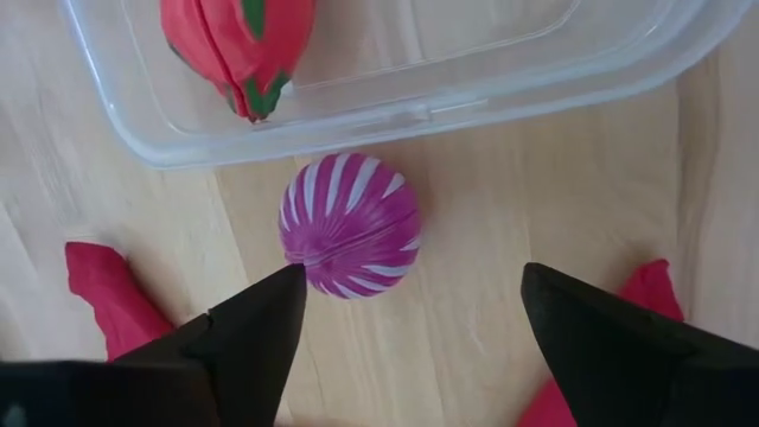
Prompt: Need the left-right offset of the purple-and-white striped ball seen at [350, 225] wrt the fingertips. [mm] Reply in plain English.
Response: Estimate: 20 mm to the left.

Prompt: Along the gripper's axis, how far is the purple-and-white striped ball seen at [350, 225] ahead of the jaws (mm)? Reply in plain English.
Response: I'd say 18 mm.

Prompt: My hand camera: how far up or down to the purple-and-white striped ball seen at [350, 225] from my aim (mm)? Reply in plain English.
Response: 11 mm up in the wrist view.

